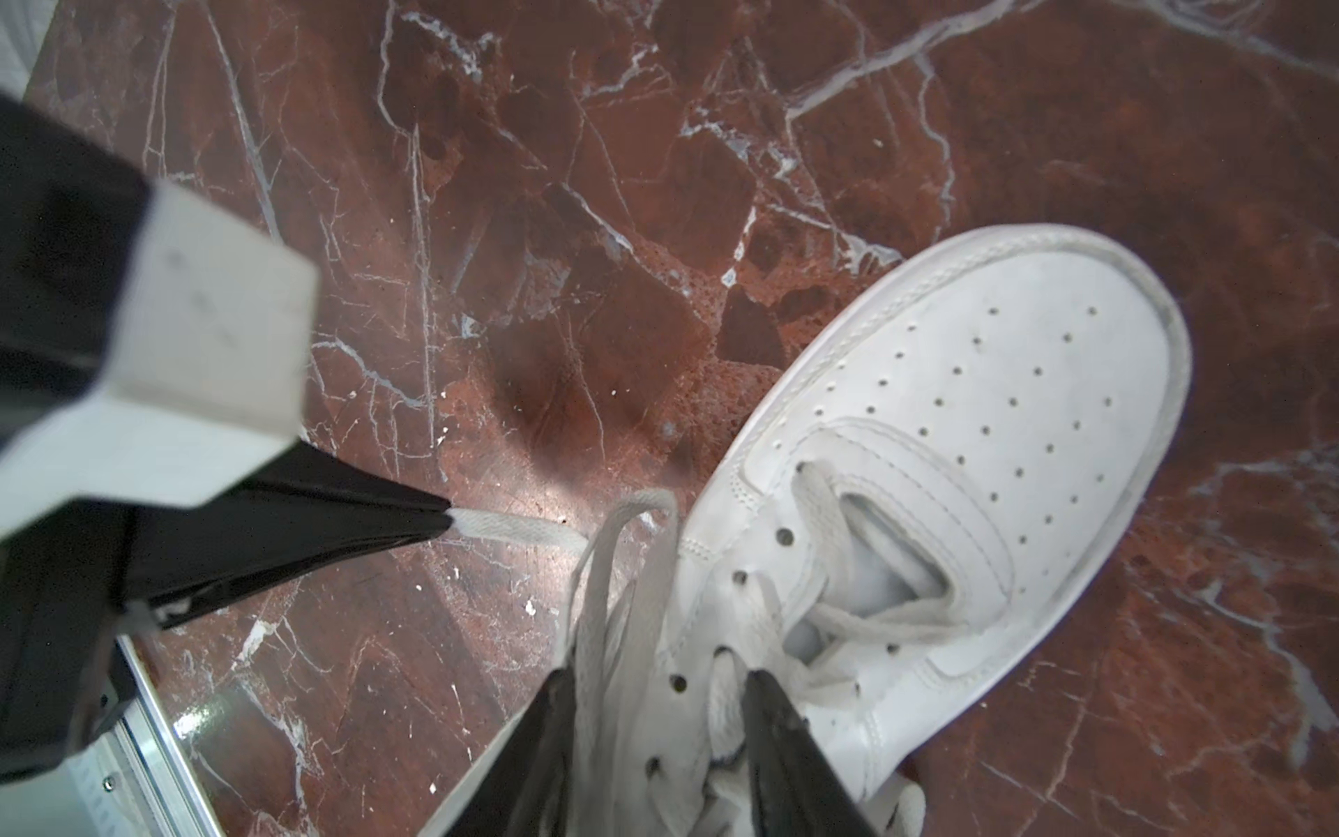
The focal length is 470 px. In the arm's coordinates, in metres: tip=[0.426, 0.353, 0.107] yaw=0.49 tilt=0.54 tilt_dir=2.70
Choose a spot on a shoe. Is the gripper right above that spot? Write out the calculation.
Shoe: pixel (913, 513)
Going straight down, the gripper lands at: (663, 664)
Error right in the image ≈ 0.051 m
Error up in the image ≈ 0.032 m
Image right, in the arm's axes = (cos(yaw), sin(yaw)) = (cos(0.49), sin(0.49)) = (0.882, 0.471)
Image up, in the arm's axes = (-sin(yaw), cos(yaw)) = (-0.471, 0.882)
Move = error right × image right + error up × image up = 0.051 × (0.882, 0.471) + 0.032 × (-0.471, 0.882) = (0.030, 0.052) m
Goal = tip + move = (0.426, 0.353) + (0.030, 0.052) = (0.456, 0.405) m
Length of the move = √(0.030² + 0.052²) = 0.060 m
Lined up (within 0.02 m)? 0.060 ≥ 0.02, so no
